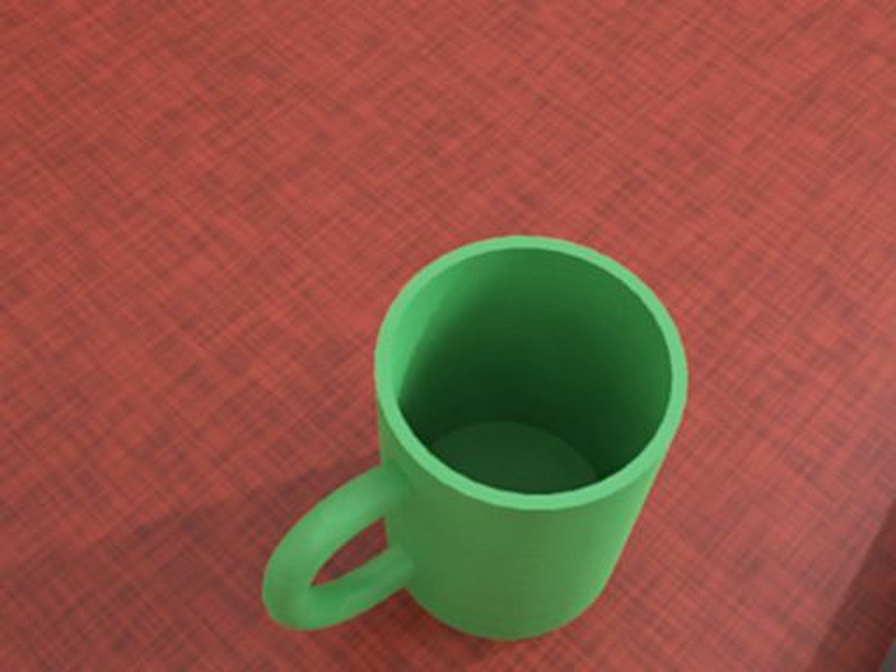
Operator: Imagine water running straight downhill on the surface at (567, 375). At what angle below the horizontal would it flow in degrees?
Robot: approx. 90 deg
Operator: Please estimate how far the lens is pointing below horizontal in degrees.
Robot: approx. 59 deg
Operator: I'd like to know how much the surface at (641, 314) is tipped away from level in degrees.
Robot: approx. 89 deg
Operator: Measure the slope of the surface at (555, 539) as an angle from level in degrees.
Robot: approx. 90 deg
